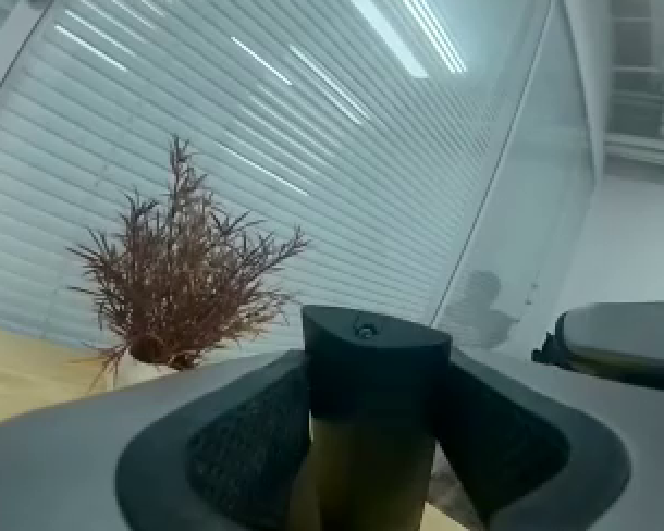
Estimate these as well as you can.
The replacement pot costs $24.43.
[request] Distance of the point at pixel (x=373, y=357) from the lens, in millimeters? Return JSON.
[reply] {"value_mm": 99}
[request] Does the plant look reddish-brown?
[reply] Yes, its leaves and stems are a reddish-brown colour.
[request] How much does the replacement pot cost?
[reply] $24.43
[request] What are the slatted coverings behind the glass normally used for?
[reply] Blocking light and giving privacy
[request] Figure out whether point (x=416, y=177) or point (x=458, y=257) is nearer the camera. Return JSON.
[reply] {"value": "point (x=416, y=177)"}
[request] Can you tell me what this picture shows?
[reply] It shows a close view of a dark and grey gripper in an indoor space, with a bushy plant in a pale pot and a large glass panel with blinds behind it.
